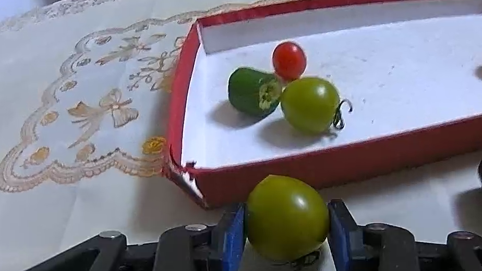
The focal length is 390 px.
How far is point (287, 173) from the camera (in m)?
0.183
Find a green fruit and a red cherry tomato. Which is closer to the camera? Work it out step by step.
Green fruit: at (288, 221), depth ≈ 13.3 cm
Red cherry tomato: at (288, 56), depth ≈ 28.0 cm
Depths: 13.3 < 28.0
Answer: green fruit
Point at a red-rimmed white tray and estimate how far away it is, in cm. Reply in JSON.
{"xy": [404, 54], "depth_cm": 30.6}
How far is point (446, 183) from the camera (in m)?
0.192
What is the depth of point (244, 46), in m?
0.342
